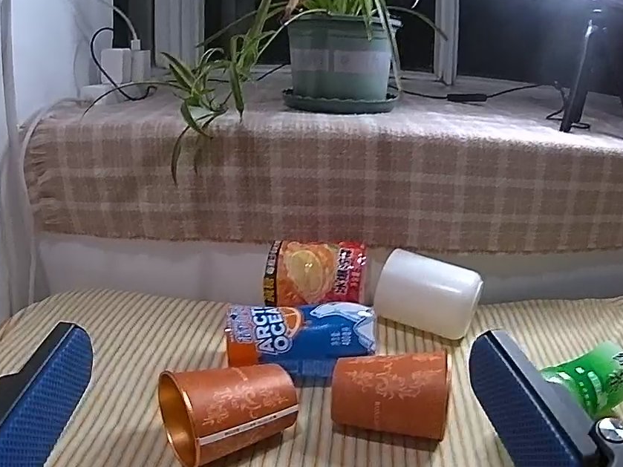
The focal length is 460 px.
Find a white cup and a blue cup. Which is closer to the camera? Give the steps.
White cup: at (430, 292), depth ≈ 40.8 cm
Blue cup: at (299, 339), depth ≈ 34.8 cm
Compare the depths: 34.8 < 40.8
Closer: blue cup
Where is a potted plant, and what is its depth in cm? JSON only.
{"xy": [337, 58], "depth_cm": 51.6}
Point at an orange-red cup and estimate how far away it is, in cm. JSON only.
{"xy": [314, 272], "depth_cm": 42.3}
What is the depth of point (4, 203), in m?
0.468
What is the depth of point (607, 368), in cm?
27.2
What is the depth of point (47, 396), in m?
0.083
